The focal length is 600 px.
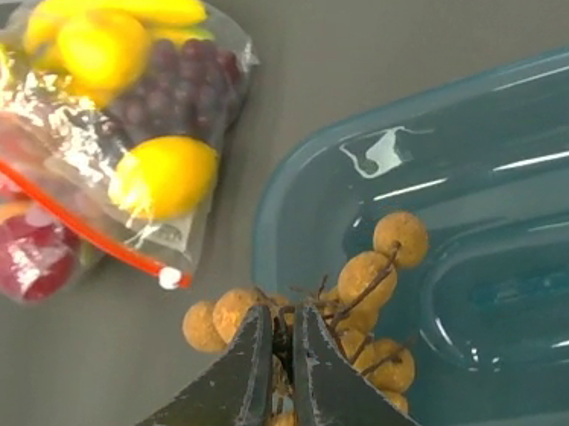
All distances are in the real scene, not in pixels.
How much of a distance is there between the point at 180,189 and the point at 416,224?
277 millimetres

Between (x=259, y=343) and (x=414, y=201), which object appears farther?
(x=414, y=201)

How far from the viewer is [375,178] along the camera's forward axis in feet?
1.44

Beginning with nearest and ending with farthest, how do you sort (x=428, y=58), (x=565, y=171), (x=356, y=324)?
(x=356, y=324)
(x=565, y=171)
(x=428, y=58)

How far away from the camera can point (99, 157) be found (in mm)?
492

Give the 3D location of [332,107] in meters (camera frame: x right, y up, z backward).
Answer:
(0.041, 0.090, -0.511)

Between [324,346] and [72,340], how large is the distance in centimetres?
49.4

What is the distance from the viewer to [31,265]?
17.30 inches

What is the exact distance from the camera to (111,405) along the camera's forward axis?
0.51m

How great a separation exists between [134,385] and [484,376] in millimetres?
290

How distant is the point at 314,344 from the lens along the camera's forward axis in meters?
0.11

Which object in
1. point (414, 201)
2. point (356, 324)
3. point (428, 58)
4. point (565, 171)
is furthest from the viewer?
point (428, 58)

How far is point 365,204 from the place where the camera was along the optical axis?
1.478 feet

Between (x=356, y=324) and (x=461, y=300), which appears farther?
(x=461, y=300)

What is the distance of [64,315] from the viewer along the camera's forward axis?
566 mm

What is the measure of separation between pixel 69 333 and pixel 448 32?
429 millimetres

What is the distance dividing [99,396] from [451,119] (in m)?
0.38

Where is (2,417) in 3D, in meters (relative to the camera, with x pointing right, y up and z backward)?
(-0.267, -0.194, -0.560)

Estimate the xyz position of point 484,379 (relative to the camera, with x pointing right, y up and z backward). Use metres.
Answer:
(0.134, -0.112, -0.392)

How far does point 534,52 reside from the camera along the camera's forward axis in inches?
17.65

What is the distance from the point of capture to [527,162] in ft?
1.36

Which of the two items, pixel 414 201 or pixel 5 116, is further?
pixel 5 116

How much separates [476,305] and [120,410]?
310 mm
